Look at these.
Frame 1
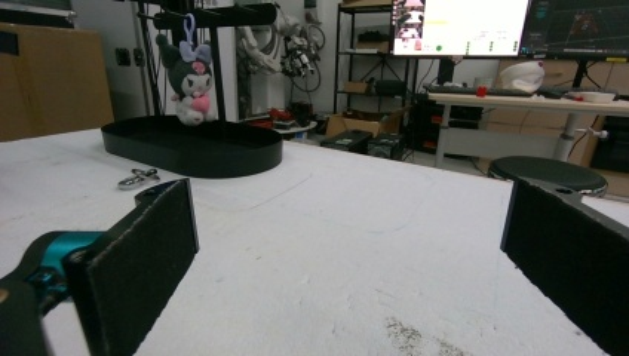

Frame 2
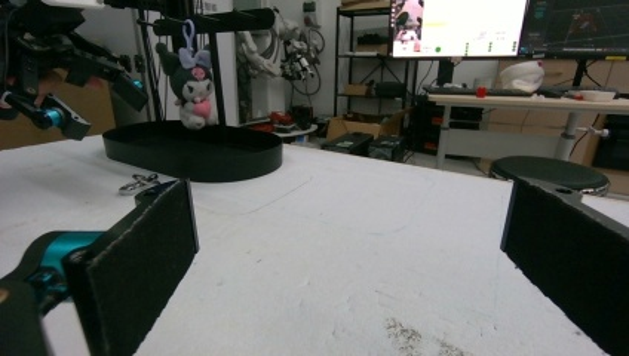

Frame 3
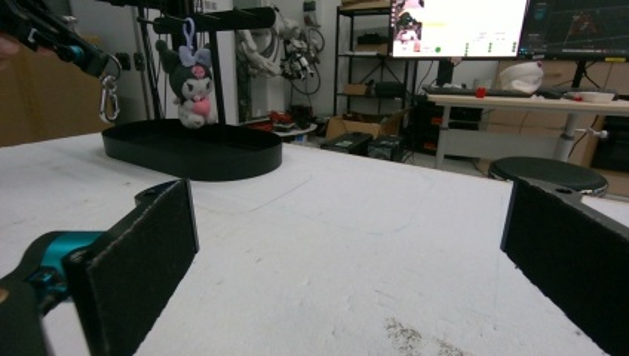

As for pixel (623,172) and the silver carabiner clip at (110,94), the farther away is pixel (623,172).
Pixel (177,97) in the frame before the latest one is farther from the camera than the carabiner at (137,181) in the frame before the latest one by 0.119 metres.
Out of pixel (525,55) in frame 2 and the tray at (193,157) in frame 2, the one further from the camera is pixel (525,55) in frame 2.
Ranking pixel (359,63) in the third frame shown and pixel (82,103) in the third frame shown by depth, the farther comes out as pixel (359,63) in the third frame shown.
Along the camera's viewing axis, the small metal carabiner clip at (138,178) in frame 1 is 0.349 metres out.
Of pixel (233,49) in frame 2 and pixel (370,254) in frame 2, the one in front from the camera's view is pixel (370,254) in frame 2.
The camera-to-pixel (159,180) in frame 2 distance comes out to 0.378 metres.
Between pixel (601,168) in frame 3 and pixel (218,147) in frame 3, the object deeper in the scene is pixel (601,168) in frame 3.
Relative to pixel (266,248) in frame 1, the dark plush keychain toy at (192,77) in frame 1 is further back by 0.223 metres.
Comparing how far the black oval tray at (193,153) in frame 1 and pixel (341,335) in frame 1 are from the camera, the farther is the black oval tray at (193,153) in frame 1.
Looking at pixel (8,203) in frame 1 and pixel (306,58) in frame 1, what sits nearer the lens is pixel (8,203) in frame 1.
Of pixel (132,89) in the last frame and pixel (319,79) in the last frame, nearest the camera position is pixel (132,89) in the last frame.
